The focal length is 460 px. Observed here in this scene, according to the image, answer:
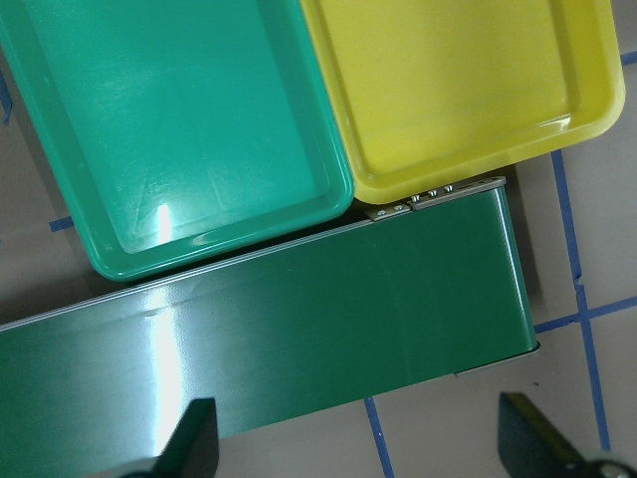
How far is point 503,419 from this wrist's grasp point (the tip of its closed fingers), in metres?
0.048

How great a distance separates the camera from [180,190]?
1.430ft

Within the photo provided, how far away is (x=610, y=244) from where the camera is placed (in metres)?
0.463

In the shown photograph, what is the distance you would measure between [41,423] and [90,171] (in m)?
0.230

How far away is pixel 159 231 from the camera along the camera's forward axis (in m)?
0.443

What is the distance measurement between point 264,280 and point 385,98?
201 mm

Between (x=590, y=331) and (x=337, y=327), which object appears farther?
(x=590, y=331)

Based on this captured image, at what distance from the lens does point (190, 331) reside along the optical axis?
396 millimetres

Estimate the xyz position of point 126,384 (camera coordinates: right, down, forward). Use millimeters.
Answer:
(-173, 131, 403)

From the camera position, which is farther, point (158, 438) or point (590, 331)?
point (590, 331)

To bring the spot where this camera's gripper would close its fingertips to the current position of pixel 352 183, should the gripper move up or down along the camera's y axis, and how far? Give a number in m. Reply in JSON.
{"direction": "up", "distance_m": 0.107}

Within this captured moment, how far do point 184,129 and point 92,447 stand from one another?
29.9 cm

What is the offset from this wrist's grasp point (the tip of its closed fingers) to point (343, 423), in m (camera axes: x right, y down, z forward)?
(0.010, 0.141, 0.332)

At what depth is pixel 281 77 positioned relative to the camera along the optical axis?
416 millimetres

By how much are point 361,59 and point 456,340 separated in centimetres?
26.6

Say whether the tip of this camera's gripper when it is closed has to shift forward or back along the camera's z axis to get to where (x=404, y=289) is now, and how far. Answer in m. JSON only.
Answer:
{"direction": "forward", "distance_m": 0.235}

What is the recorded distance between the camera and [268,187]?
43.5 centimetres

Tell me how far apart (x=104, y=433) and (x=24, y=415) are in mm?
71

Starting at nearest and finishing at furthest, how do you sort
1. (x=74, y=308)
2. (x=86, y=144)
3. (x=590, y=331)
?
(x=74, y=308) → (x=86, y=144) → (x=590, y=331)

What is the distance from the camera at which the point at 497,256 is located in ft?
1.287

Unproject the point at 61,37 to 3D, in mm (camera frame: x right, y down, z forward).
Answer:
(-234, -176, 406)

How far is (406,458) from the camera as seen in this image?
50.2 centimetres

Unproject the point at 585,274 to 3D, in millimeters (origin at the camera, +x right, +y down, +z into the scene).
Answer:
(267, 39, 469)

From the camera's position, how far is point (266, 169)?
0.432 metres

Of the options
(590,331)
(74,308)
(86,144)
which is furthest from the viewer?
(590,331)

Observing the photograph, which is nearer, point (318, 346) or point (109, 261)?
point (318, 346)

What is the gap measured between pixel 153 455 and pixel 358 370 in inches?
7.91
